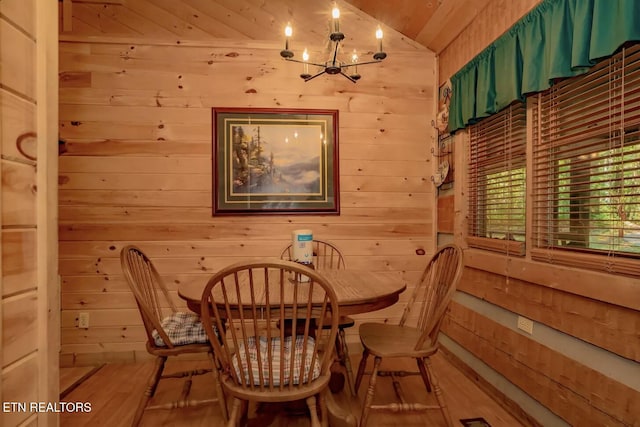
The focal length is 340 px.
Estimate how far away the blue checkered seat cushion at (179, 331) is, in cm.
178.9
